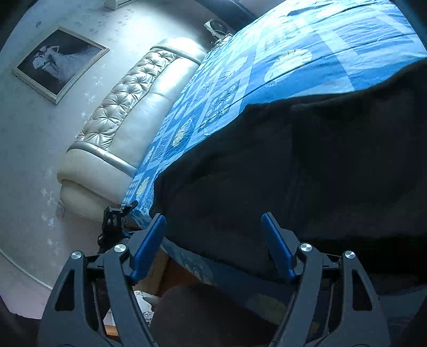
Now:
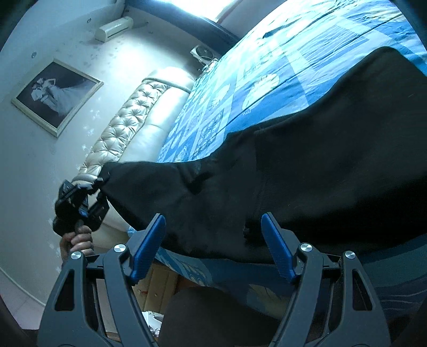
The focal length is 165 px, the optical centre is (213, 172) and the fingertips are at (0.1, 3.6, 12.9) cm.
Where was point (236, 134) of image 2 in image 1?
[259, 108]
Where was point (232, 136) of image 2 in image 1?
[253, 109]
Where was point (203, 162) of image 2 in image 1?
[213, 139]
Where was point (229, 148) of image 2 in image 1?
[247, 124]
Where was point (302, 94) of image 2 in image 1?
[344, 74]
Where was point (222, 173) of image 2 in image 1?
[236, 154]
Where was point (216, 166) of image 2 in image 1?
[228, 146]
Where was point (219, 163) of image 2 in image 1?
[232, 142]
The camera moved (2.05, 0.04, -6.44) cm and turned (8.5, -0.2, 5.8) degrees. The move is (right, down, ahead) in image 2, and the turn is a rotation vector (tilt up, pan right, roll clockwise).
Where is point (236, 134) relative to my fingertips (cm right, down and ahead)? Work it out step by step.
Same point in image 1: (259, 108)
Lens distortion: too large to triangulate
Depth by eye ≈ 31.4 cm
Right of the camera = (x - centre x) × depth / focal length = (236 - 213) × 31.4 / 165 = 4.4 cm
Down from the camera = (y - centre y) × depth / focal length = (134 - 172) × 31.4 / 165 = -7.2 cm
From the fingertips = (right, down, depth) - fingertips = (4.4, -7.2, 31.4) - (0.1, 3.6, 12.9) = (4.3, -10.8, 18.5) cm
Between the fingers? no
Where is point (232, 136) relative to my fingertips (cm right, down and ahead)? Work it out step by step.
Same point in image 1: (253, 109)
Lens distortion: too large to triangulate
Depth by eye ≈ 32.4 cm
Right of the camera = (x - centre x) × depth / focal length = (232 - 213) × 32.4 / 165 = 3.7 cm
Down from the camera = (y - centre y) × depth / focal length = (136 - 172) × 32.4 / 165 = -7.1 cm
From the fingertips = (right, down, depth) - fingertips = (3.7, -7.1, 32.4) - (0.1, 3.6, 12.9) = (3.6, -10.7, 19.5) cm
Between the fingers? no
